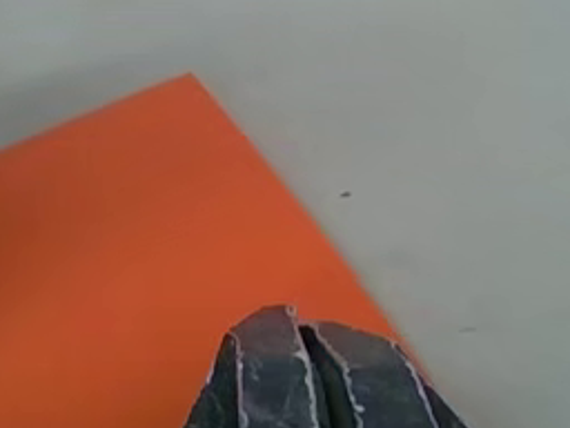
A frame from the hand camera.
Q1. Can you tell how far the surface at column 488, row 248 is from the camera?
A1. 124 millimeters

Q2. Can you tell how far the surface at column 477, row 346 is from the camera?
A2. 113 millimeters

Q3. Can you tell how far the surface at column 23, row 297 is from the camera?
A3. 117 millimeters

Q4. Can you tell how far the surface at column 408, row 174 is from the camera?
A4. 134 millimeters

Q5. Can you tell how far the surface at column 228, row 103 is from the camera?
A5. 147 millimeters

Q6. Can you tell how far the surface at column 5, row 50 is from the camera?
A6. 158 millimeters

